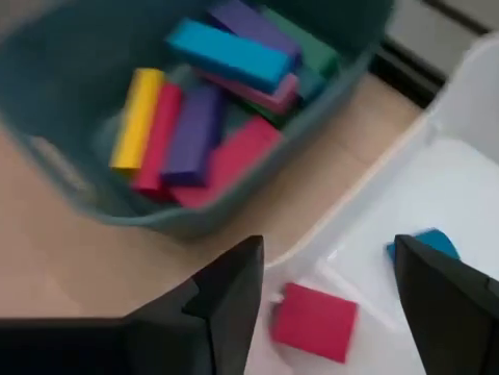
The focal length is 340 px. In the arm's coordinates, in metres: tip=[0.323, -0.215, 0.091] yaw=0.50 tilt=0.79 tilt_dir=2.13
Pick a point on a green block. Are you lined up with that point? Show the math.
Green block: pixel (319, 55)
Going straight down, the gripper lands at: (325, 288)
Error right in the picture ≈ 0.001 m
Error up in the picture ≈ 0.158 m
Picture right, in the arm's axes = (cos(yaw), sin(yaw)) = (cos(0.50), sin(0.50)) = (0.878, 0.479)
Picture up, in the arm's axes = (-sin(yaw), cos(yaw)) = (-0.479, 0.878)
Move = error right × picture right + error up × picture up = 0.001 × (0.878, 0.479) + 0.158 × (-0.479, 0.878) = (-0.075, 0.139) m
New position = tip + move = (0.323, -0.215) + (-0.075, 0.139) = (0.248, -0.076) m
Length of the move = √((-0.075)² + 0.139²) = 0.158 m
Lined up (within 0.02 m)? 0.158 ≥ 0.02, so no
